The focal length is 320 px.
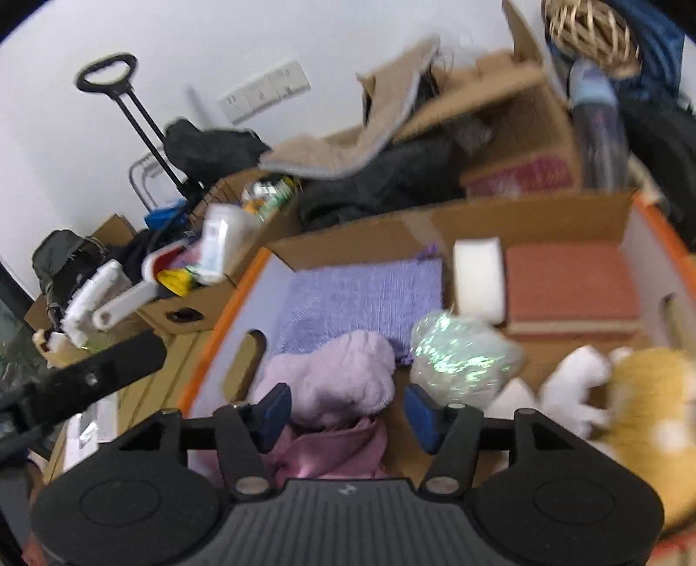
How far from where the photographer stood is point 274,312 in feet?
0.910

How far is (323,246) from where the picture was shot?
0.276m

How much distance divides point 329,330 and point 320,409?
0.078 metres

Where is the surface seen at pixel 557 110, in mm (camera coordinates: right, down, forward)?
(247, -243, 268)

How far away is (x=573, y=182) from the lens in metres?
0.293

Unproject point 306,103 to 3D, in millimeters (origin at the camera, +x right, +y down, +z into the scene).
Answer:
(-106, -522, 673)

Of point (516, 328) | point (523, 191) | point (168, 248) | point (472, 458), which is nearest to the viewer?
point (472, 458)

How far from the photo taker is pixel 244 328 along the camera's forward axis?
252mm

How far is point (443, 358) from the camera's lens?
164 mm

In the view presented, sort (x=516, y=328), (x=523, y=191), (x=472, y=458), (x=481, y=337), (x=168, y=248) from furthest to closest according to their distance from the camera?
(x=168, y=248) → (x=523, y=191) → (x=516, y=328) → (x=481, y=337) → (x=472, y=458)

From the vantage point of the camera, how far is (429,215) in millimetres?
230

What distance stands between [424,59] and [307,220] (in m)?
0.292

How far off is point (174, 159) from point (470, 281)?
703 millimetres

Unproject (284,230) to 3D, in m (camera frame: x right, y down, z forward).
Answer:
(-0.077, -0.099, 0.369)

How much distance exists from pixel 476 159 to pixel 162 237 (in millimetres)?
574

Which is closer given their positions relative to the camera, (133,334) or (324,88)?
(133,334)

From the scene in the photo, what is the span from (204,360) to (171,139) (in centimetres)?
62.7

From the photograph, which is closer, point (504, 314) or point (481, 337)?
point (481, 337)

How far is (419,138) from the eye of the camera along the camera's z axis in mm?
298

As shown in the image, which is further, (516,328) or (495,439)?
(516,328)

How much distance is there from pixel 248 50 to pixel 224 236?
0.644 m

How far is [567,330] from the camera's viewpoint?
0.171m

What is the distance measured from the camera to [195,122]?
2.423 ft
